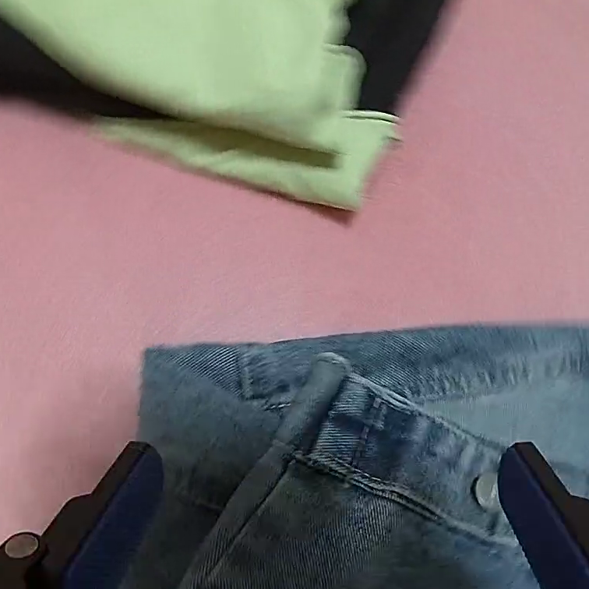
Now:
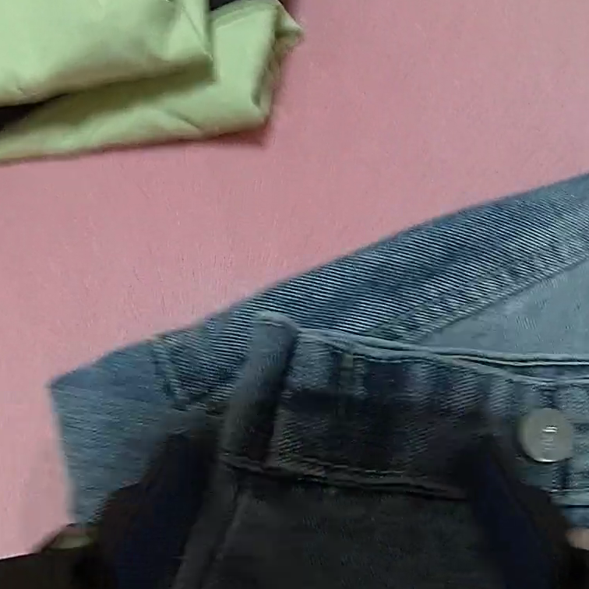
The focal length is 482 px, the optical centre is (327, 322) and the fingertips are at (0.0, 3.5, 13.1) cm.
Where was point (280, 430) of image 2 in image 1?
[324, 435]
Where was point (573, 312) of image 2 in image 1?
[522, 417]
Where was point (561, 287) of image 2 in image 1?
[519, 398]
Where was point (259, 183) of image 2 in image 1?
[338, 254]
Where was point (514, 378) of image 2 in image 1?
[479, 447]
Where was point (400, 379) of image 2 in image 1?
[408, 424]
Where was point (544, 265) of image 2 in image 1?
[514, 378]
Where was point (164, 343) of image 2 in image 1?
[247, 351]
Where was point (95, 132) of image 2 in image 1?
[223, 162]
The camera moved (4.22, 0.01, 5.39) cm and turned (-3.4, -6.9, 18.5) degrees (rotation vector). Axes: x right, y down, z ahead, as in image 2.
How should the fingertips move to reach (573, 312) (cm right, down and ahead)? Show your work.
Match in image 1: (522, 417)
Lens distortion: large, but it mostly cancels out here
Without the rotation = (522, 417) rotated by (3.4, 6.9, -18.5) degrees = (608, 313)
Disparity in x = 608 - 573 = 35 px
Pixels from centre = 608 - 327 = 281 px
Depth = (focal length · move right - pixels from centre · move ahead) / disparity = (482 · 4.22 - 281 · 5.39) / 35 = (2034.04 - 1514.59) / 35 = 519.45 / 35 = 14.8 cm
Right of the camera ≈ 8.3 cm
Down from the camera ≈ -0.3 cm
From the fingertips = (right, down, depth) - fingertips = (8.3, -0.3, 14.8) - (0.0, 3.5, 13.1) = (8.3, -3.8, 1.7) cm
Would the fingertips close on that exact spot? no
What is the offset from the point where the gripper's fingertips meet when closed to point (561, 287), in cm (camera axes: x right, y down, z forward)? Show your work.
Match in image 1: (519, 398)
Lens distortion: large, but it mostly cancels out here
Without the rotation = (519, 398) rotated by (3.4, 6.9, -18.5) degrees = (599, 295)
Disparity in x = 599 - 561 = 38 px
Pixels from centre = 599 - 327 = 272 px
Depth = (focal length · move right - pixels from centre · move ahead) / disparity = (482 · 4.22 - 272 · 5.39) / 38 = (2034.04 - 1466.08) / 38 = 567.96 / 38 = 14.9 cm
Right of the camera ≈ 7.9 cm
Down from the camera ≈ -1.1 cm
From the fingertips = (right, down, depth) - fingertips = (7.9, -1.1, 14.9) - (0.0, 3.5, 13.1) = (7.9, -4.6, 1.8) cm
Would the fingertips close on that exact spot? no
